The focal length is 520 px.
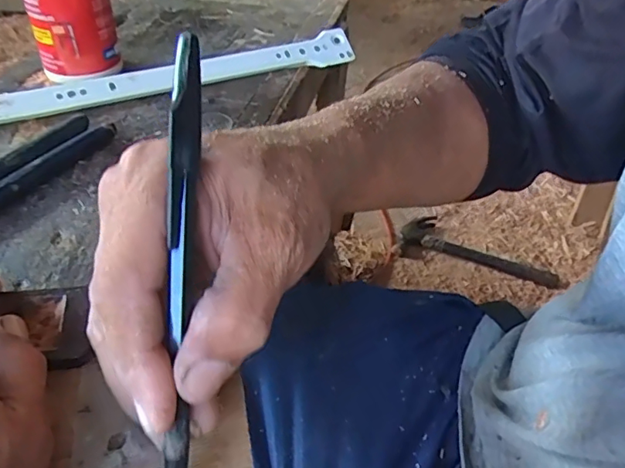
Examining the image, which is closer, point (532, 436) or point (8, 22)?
point (532, 436)

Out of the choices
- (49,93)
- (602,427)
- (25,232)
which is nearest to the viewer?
(602,427)

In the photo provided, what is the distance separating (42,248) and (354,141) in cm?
19.0

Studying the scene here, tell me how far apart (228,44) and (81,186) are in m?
0.26

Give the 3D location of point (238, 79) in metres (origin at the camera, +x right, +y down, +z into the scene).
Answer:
(-0.066, -0.137, 0.465)

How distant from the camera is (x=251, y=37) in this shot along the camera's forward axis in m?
0.54

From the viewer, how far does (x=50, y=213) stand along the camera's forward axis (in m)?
0.32

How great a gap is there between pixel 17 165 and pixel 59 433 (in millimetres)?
207

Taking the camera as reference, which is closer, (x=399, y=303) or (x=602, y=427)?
(x=602, y=427)

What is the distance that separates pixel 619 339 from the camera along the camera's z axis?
258 millimetres

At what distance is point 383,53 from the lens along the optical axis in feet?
5.49

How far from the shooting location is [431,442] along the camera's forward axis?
424 mm

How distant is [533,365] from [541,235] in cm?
76.4

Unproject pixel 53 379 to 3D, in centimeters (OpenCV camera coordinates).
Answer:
(-10.7, 6.0, 20.7)

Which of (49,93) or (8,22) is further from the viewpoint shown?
(8,22)

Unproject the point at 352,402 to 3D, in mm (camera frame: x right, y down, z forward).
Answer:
(34, 144, 438)

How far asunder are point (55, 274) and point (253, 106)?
220 mm

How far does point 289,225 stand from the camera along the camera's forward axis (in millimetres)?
177

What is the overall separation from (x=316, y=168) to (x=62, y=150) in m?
0.23

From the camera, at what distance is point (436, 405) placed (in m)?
0.43

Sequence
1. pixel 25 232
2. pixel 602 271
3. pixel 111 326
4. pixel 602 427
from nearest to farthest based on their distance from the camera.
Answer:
pixel 111 326, pixel 602 427, pixel 602 271, pixel 25 232

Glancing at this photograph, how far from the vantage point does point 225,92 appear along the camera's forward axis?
450 millimetres

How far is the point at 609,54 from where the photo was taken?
0.925 ft
